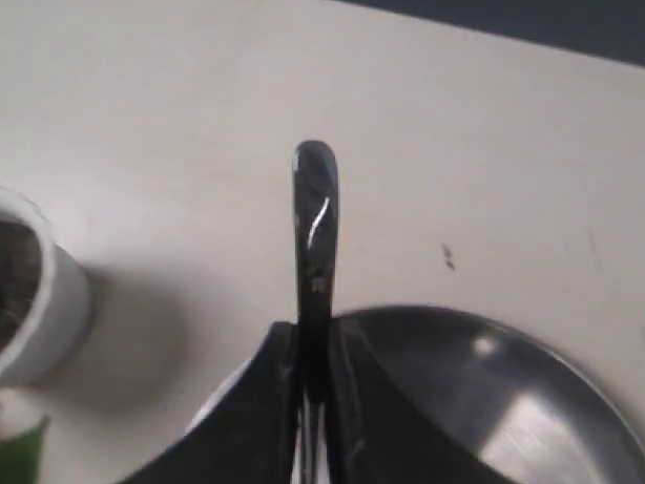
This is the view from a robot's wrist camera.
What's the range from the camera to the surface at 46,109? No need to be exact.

40 centimetres

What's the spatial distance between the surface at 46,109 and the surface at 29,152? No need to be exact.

4 centimetres

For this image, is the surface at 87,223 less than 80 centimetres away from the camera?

yes

